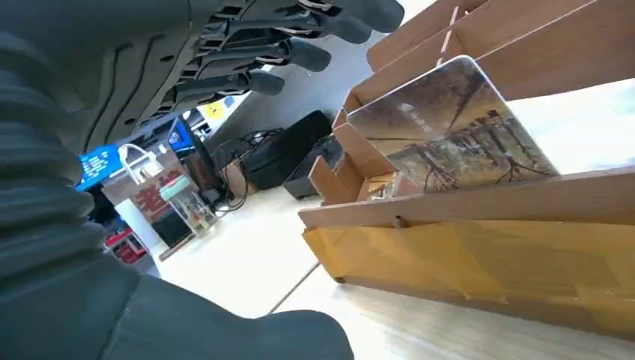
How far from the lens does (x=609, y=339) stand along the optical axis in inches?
4.63

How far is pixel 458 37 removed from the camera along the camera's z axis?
0.202 m

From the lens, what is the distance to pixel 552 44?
0.139 m

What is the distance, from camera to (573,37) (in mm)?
133

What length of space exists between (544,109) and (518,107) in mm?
10

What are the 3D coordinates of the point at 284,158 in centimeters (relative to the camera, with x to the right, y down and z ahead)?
(-9.4, -6.3, 75.2)

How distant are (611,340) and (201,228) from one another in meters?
0.857

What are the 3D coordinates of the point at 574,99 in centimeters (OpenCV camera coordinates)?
(10.2, -3.5, 13.0)

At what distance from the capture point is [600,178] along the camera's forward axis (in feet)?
0.288

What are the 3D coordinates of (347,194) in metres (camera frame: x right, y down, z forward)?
(0.017, 0.007, 0.262)

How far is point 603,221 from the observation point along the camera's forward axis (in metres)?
0.094

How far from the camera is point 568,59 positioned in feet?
0.452

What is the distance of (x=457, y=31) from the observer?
200mm

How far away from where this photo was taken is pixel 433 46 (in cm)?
21.4
